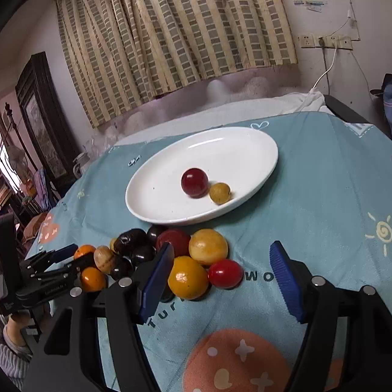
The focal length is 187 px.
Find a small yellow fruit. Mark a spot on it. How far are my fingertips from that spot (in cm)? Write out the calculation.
Where the fingertips would meet: pixel (224, 248), depth ≈ 12.9 cm
Small yellow fruit: pixel (220, 193), depth ≈ 22.7 cm
Ahead = object depth - fingertip depth = 22.7 - 12.9 = 9.8 cm
Right of the fingertips ≈ -0.4 cm
Down from the fingertips ≈ -4.2 cm
Total distance = √(ahead² + right² + down²) = √(9.8² + (-0.4)² + (-4.2)²) = 10.7 cm
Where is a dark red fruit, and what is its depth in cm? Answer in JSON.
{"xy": [194, 182], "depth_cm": 25.0}
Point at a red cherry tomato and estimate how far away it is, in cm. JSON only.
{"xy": [225, 273], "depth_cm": 15.2}
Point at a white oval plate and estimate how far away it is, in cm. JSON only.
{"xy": [256, 151], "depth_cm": 30.7}
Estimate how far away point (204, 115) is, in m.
0.59
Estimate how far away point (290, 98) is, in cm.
49.9
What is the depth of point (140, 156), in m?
0.46
